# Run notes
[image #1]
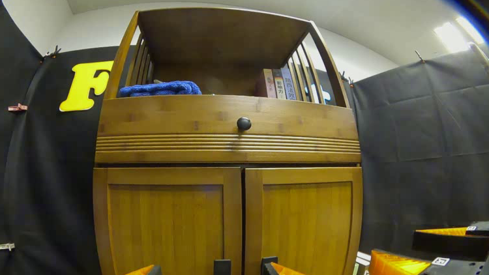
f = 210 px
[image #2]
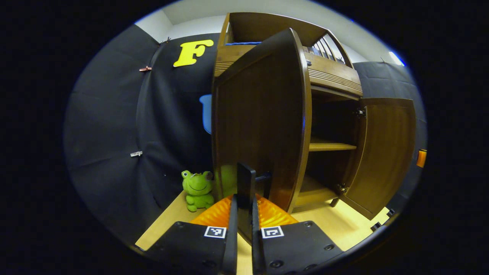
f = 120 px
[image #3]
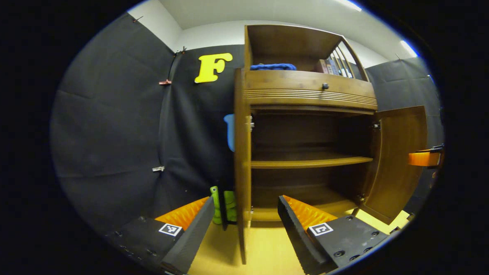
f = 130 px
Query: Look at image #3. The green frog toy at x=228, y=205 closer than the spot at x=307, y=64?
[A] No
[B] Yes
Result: B
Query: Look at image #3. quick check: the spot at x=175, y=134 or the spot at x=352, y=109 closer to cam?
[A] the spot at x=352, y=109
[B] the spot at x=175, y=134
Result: A
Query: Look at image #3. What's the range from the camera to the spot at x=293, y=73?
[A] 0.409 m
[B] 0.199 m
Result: A
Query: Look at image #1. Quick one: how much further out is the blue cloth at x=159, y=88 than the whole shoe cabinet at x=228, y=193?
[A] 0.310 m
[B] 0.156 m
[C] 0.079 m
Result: C
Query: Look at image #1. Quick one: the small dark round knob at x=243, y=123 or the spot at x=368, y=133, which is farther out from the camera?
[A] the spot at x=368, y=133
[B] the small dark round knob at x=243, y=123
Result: A
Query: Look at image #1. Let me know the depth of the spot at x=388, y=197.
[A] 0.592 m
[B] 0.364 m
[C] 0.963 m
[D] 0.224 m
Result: C
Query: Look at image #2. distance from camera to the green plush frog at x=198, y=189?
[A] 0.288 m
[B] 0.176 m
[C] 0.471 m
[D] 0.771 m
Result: C
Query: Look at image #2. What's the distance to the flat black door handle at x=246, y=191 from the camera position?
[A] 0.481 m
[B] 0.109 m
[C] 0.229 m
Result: B
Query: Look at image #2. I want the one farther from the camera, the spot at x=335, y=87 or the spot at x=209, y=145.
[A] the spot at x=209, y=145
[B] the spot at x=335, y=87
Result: A
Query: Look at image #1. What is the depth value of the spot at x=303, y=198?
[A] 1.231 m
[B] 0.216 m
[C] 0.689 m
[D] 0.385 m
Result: D
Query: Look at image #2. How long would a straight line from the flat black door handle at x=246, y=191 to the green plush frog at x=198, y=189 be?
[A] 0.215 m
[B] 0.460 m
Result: B
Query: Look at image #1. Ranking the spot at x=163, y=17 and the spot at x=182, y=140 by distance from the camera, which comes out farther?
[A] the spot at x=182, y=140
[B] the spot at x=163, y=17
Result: B
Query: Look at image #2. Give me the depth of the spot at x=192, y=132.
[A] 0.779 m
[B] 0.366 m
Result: A
